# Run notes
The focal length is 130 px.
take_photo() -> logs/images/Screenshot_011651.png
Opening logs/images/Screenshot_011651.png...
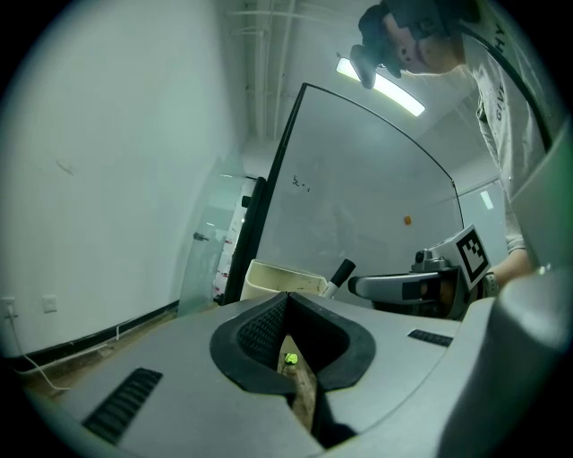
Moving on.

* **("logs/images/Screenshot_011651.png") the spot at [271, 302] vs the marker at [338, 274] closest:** the spot at [271, 302]
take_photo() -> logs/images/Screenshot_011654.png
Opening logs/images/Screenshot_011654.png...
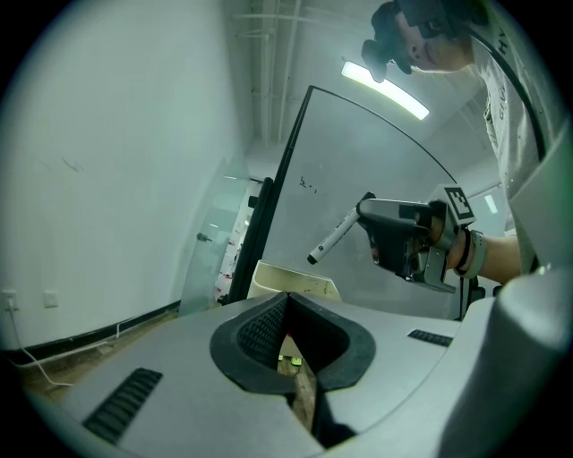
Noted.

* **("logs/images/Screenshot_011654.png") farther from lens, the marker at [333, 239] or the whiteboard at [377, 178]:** the whiteboard
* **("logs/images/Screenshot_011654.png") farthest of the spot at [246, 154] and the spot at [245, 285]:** the spot at [246, 154]
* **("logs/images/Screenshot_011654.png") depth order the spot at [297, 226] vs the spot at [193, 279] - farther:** the spot at [193, 279]
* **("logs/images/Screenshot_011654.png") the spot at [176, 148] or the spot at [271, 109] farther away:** the spot at [271, 109]
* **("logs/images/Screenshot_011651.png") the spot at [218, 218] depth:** 2204 millimeters
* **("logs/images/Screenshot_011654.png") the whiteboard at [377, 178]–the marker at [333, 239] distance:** 331 millimeters
